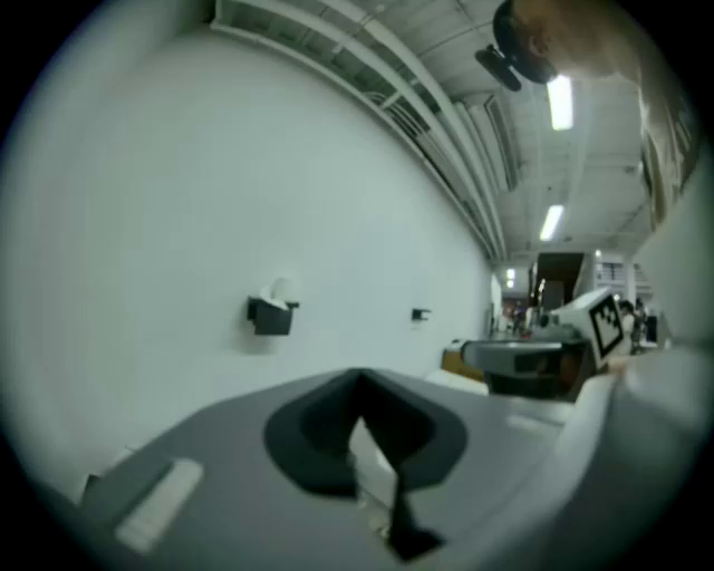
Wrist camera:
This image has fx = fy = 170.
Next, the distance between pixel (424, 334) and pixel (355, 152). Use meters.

1.524

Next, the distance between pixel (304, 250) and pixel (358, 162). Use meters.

0.663

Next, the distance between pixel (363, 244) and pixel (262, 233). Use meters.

0.526

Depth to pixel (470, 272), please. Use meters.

2.422

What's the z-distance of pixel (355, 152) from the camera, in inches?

34.1

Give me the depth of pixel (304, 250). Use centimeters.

71.2

